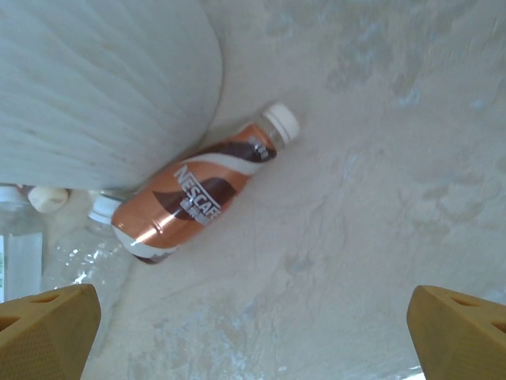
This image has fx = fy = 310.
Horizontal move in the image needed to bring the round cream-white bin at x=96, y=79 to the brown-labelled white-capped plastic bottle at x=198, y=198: right.
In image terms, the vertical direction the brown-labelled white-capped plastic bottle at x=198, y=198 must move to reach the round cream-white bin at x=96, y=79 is up.
